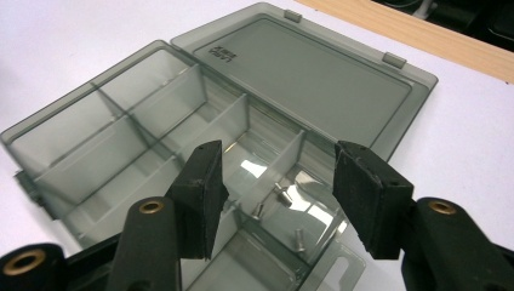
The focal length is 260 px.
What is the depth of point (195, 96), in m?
0.218
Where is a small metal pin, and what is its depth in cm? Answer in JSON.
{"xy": [298, 233], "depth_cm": 17.0}
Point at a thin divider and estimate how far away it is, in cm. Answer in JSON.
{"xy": [286, 160], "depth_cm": 17.2}
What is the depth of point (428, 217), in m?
0.063
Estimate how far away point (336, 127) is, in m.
0.212
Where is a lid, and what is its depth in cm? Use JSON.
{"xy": [327, 79], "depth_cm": 24.3}
